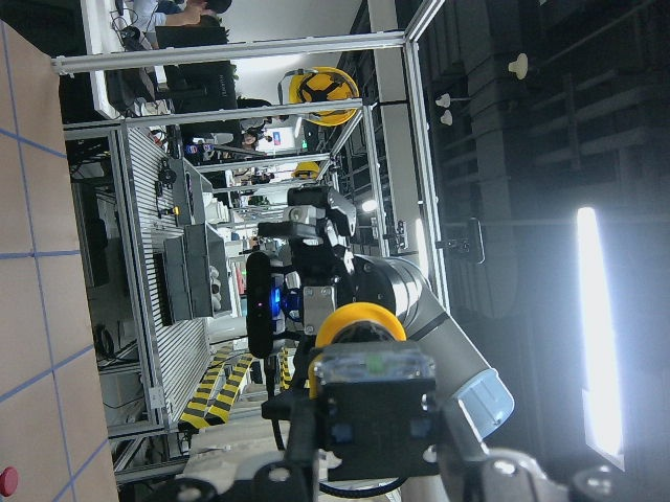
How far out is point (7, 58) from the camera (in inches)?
38.53

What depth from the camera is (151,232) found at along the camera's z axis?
1974 mm

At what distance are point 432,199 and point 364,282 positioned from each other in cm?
106.5

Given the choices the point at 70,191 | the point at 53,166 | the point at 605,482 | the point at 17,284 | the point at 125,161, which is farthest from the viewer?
the point at 125,161

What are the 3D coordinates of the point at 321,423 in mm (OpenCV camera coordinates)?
(-5, 50, 143)

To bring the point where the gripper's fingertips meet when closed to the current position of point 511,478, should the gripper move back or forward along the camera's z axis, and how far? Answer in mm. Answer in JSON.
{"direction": "back", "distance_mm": 56}

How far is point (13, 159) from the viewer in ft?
3.124

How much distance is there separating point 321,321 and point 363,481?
21.6cm

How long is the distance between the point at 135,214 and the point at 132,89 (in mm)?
560

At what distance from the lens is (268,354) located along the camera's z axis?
36.2cm

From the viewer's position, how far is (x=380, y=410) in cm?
14.2

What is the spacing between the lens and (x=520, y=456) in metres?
0.114

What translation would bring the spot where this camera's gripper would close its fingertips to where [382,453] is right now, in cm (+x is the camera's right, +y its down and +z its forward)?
(-0.1, -0.6, -3.6)

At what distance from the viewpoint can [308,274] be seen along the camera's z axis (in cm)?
33.4

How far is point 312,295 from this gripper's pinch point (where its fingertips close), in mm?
177

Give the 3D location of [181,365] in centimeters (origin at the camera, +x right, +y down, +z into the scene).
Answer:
(-71.8, 51.8, 223.2)

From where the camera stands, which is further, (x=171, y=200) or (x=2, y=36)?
(x=171, y=200)

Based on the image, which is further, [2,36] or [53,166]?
[53,166]

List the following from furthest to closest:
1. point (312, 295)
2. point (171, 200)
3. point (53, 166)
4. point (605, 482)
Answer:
point (171, 200), point (53, 166), point (312, 295), point (605, 482)

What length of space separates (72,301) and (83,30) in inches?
46.99

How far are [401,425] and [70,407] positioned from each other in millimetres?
1142

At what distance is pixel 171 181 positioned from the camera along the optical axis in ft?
7.657

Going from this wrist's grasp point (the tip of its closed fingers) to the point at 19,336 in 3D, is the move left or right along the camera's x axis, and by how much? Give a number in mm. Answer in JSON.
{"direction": "left", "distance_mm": 601}

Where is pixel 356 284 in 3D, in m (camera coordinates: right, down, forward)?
(0.013, 0.022, 0.336)

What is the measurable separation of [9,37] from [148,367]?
1.234 metres

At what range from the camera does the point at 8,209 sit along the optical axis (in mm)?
911

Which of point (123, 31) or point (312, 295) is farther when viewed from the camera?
point (123, 31)
